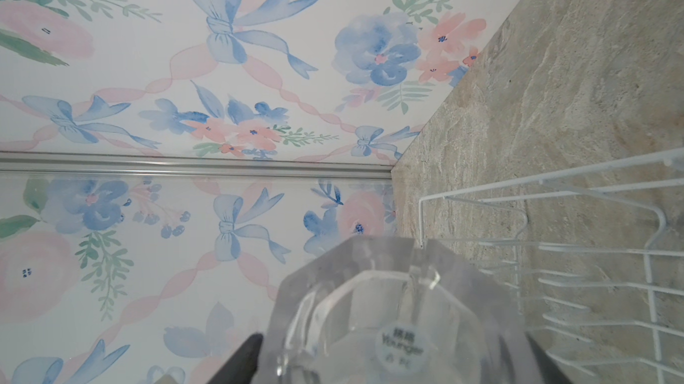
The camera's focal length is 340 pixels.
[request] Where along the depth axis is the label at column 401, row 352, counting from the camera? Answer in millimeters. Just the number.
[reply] 73
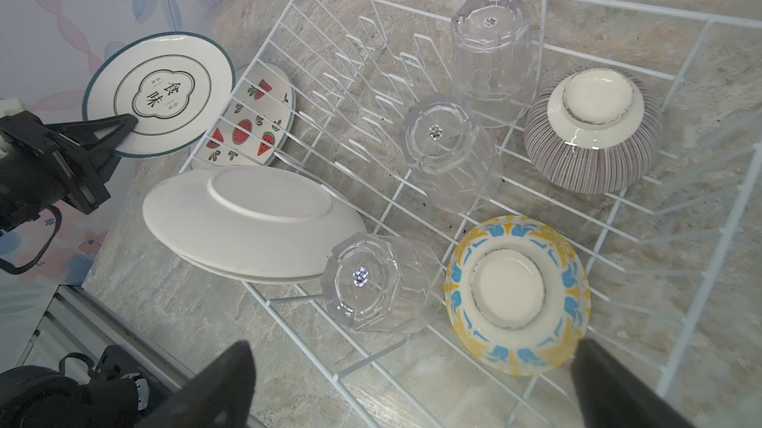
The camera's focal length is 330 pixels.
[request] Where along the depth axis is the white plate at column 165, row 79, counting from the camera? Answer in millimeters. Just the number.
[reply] 443
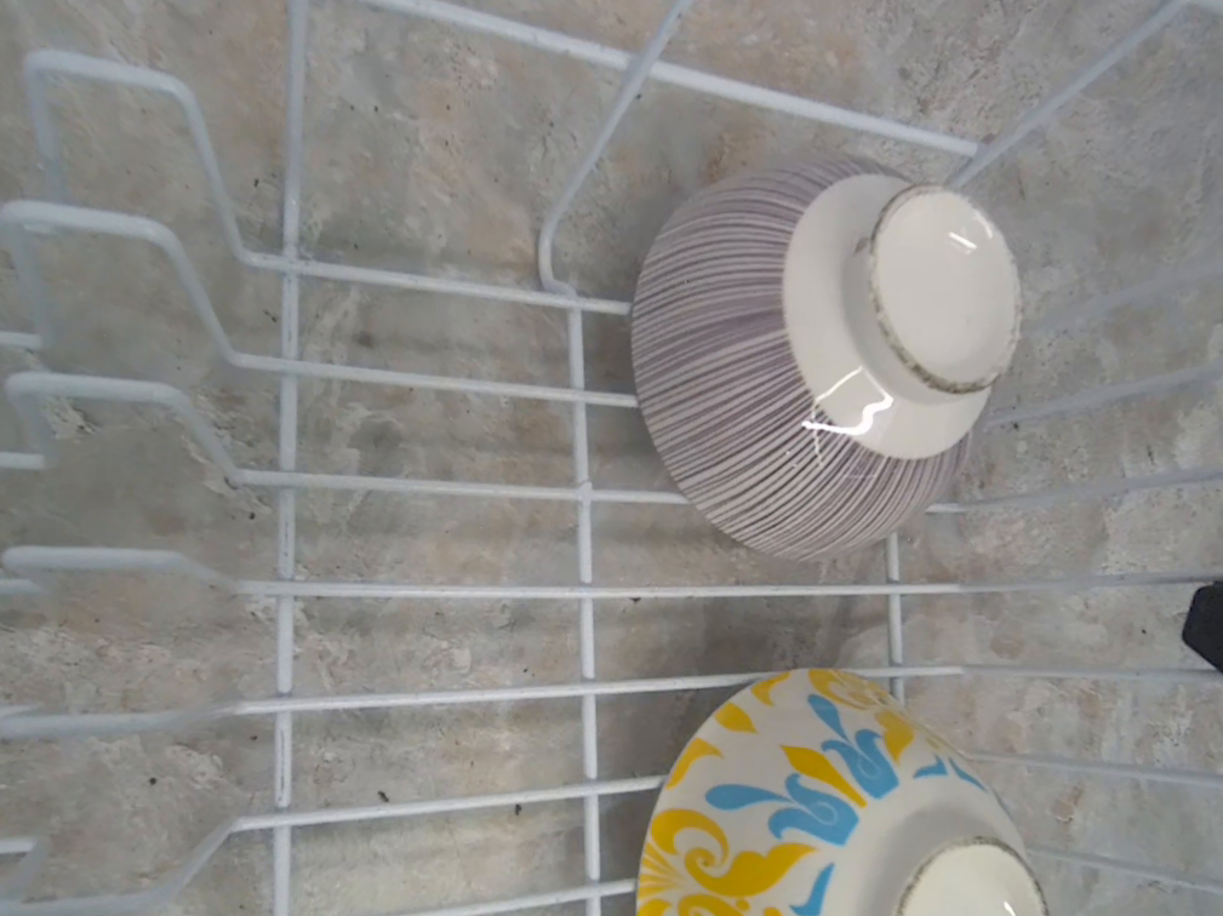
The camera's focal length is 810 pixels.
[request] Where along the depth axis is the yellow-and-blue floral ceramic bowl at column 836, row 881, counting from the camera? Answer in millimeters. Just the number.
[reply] 191
